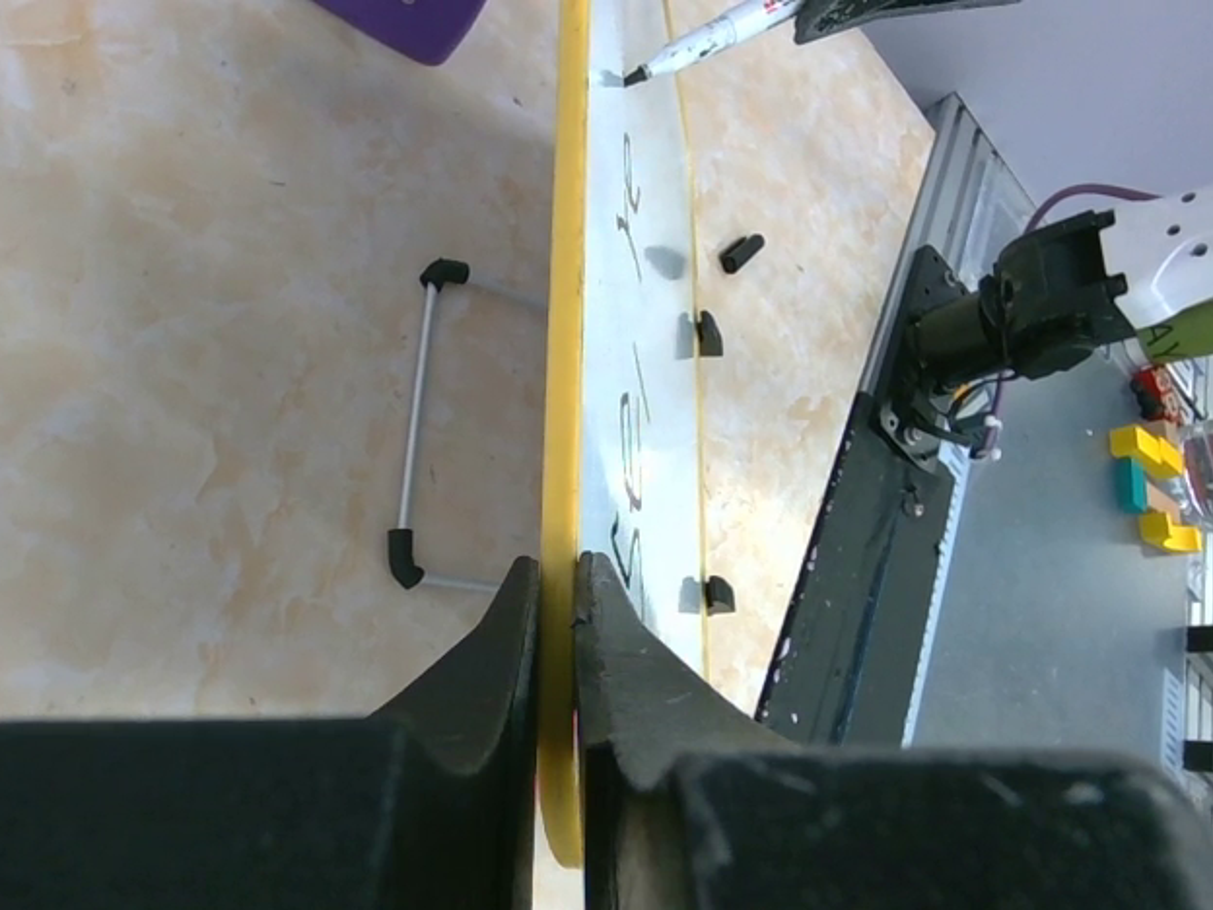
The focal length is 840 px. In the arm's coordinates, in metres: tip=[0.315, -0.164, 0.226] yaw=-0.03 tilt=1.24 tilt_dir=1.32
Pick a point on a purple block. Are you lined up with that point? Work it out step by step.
Purple block: pixel (424, 39)
Spot straight below the gripper: (260, 657)
Error right in the picture ≈ 0.039 m
Error up in the picture ≈ 0.296 m
Picture right, in the arm's axes = (cos(yaw), sin(yaw)) = (cos(-0.03), sin(-0.03)) = (1.000, -0.030)
Picture up, in the arm's axes = (-sin(yaw), cos(yaw)) = (0.030, 1.000)
Move = error right × picture right + error up × picture up = 0.039 × (1.000, -0.030) + 0.296 × (0.030, 1.000) = (0.048, 0.295) m
Goal = tip + move = (0.315, -0.164) + (0.048, 0.295) = (0.363, 0.131) m
Distance to move = √(0.048² + 0.295²) = 0.299 m
Lined up (within 0.02 m)? 0.299 ≥ 0.02, so no
